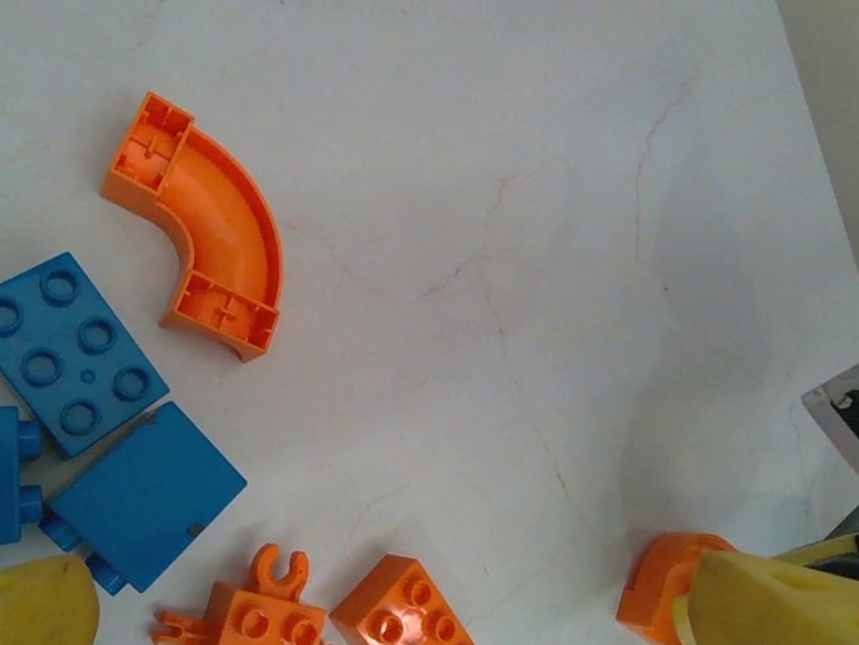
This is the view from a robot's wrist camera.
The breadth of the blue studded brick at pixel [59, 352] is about 32 millimeters.
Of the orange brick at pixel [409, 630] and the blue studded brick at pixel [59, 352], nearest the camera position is the blue studded brick.
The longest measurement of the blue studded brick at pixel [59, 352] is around 48 millimeters.
